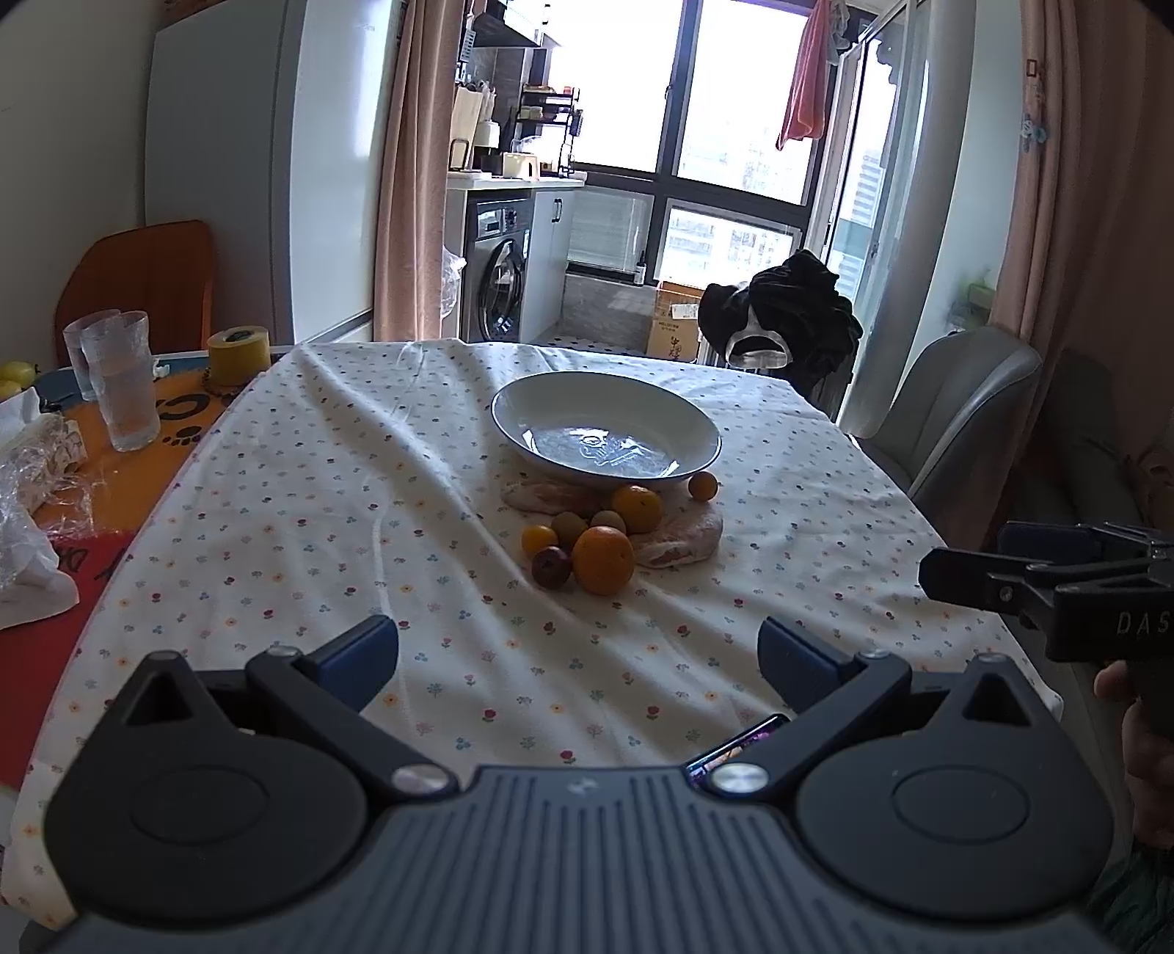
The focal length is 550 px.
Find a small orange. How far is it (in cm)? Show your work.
Location: (601, 558)
Edges: (603, 526), (603, 595)
Apparent size = 595 − 526 = 69 px
Physical size ≈ 4.3 cm
Depth = focal length × physical size ÷ apparent size = 550 × 4.3 ÷ 69 = 34.3 cm
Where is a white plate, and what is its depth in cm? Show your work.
Location: (585, 425)
Edges: (492, 414), (720, 445)
Apparent size = √((720 − 492)² + (445 − 414)²) = 230 px
Physical size ≈ 20.1 cm
Depth = focal length × physical size ÷ apparent size = 550 × 20.1 ÷ 230 = 48.1 cm
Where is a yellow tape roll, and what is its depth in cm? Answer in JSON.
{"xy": [238, 352], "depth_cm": 52.2}
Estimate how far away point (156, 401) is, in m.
0.49
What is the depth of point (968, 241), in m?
1.07
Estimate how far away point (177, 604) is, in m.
0.28
